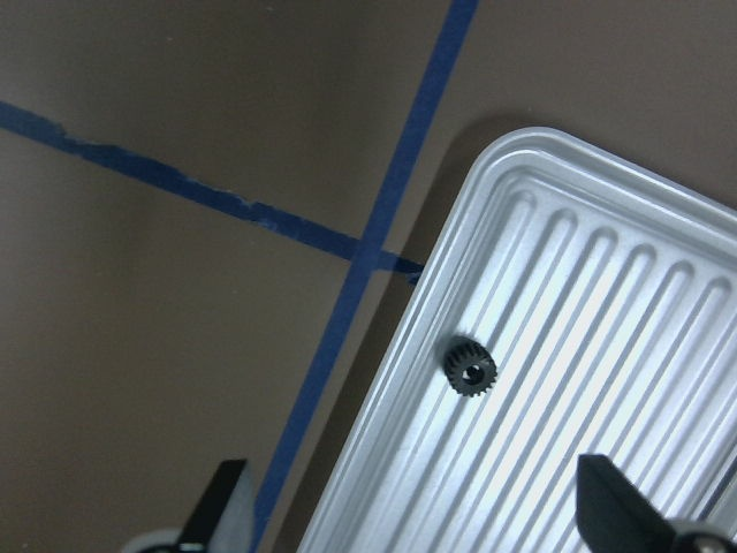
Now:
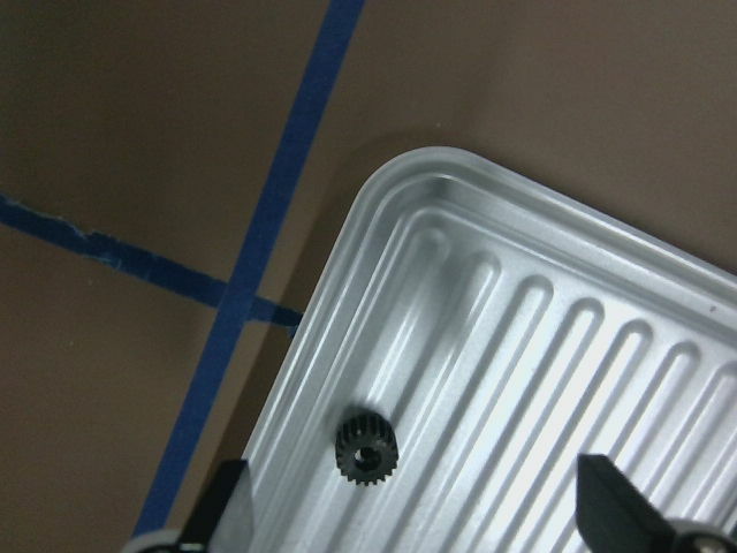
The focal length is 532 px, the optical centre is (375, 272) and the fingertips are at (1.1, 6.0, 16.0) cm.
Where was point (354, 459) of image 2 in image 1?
[462, 376]
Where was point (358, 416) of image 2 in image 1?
[462, 343]
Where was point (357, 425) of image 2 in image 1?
[464, 349]
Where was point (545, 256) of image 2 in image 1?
[611, 212]
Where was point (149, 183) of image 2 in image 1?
[301, 162]
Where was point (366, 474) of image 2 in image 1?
[473, 386]
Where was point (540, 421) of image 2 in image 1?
[605, 344]
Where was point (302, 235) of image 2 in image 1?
[421, 200]
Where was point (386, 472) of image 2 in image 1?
[487, 385]
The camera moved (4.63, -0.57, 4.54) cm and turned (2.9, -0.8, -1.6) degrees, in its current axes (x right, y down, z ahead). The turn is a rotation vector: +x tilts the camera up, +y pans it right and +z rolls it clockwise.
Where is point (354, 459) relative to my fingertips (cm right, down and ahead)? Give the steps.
In image 1: (462, 376)
Lens distortion: small
Corrected for the turn = (462, 376) rotated by (-2.9, 0.8, 1.6) degrees = (467, 407)
Disparity in x = 467 - 354 = 113 px
Pixels from centre = 467 - 375 = 92 px
Depth = (focal length * move right - pixels from centre * move ahead) / disparity = (532 * 4.63 - 92 * 4.54) / 113 = (2463.16 - 417.68) / 113 = 2045.48 / 113 = 18.1 cm
Right of the camera = (x - centre x) * depth / focal length = (354 - 375) * 18.1 / 532 = -0.7 cm
Down from the camera = (y - centre y) * depth / focal length = (459 - 272) * 18.1 / 532 = 6.4 cm
From the fingertips = (right, down, depth) - fingertips = (-0.7, 6.4, 18.1) - (1.1, 6.0, 16.0) = (-1.8, 0.4, 2.1) cm
Would closing now pinch that exact spot? no
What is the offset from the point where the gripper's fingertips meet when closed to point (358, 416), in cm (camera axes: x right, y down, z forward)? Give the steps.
In image 1: (462, 343)
Lens distortion: small
Corrected for the turn = (462, 343) rotated by (-2.9, 0.8, 1.6) degrees = (468, 373)
Disparity in x = 468 - 358 = 110 px
Pixels from centre = 468 - 375 = 93 px
Depth = (focal length * move right - pixels from centre * move ahead) / disparity = (532 * 4.63 - 93 * 4.54) / 110 = (2463.16 - 422.22) / 110 = 2040.94 / 110 = 18.6 cm
Right of the camera = (x - centre x) * depth / focal length = (358 - 375) * 18.6 / 532 = -0.6 cm
Down from the camera = (y - centre y) * depth / focal length = (416 - 272) * 18.6 / 532 = 5.0 cm
From the fingertips = (right, down, depth) - fingertips = (-0.6, 5.0, 18.6) - (1.1, 6.0, 16.0) = (-1.7, -1.0, 2.6) cm
Would closing now pinch that exact spot? no
